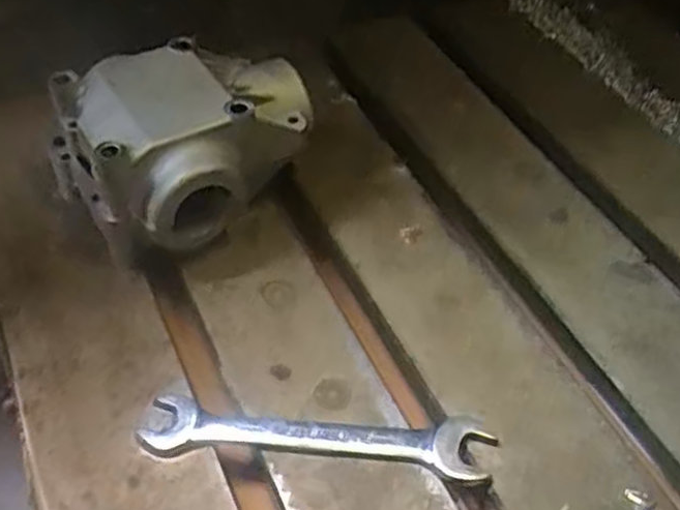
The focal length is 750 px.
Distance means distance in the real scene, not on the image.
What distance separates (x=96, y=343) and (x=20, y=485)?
0.10m

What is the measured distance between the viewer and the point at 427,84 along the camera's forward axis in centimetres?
66.4

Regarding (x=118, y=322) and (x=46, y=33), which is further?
(x=46, y=33)

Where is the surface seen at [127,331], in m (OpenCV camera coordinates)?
(-0.124, 0.045, 0.432)

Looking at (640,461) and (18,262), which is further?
(18,262)

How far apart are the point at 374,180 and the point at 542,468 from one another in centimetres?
24.1

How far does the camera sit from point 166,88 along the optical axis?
464 millimetres

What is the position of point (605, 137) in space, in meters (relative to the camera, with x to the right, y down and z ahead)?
(0.202, -0.089, 0.584)

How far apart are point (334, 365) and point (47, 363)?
0.16 metres

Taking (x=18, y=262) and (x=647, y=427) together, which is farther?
(x=18, y=262)

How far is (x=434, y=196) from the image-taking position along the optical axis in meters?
0.54

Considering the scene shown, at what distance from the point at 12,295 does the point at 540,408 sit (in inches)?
12.49

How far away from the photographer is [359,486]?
370 millimetres

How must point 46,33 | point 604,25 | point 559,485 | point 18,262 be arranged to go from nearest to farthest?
1. point 559,485
2. point 18,262
3. point 604,25
4. point 46,33

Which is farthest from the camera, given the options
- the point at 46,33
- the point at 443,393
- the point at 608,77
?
the point at 46,33

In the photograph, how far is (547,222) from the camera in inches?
19.95

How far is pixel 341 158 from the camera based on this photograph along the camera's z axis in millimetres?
555

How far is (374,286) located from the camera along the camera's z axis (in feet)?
1.53

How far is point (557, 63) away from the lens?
0.65 m

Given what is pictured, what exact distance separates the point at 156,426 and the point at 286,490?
0.08m

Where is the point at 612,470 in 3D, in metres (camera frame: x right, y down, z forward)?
(0.139, 0.110, 0.383)

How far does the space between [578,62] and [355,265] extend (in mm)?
294

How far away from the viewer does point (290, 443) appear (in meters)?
0.39
